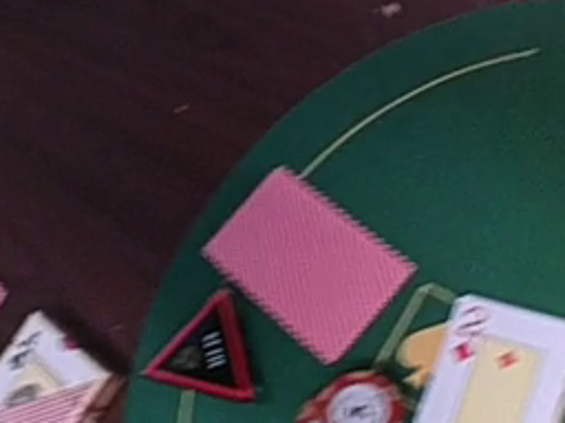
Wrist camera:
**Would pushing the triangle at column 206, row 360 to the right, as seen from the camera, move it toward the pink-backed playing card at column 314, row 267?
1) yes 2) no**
1)

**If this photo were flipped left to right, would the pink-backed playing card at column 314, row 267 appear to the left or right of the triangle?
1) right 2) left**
2)

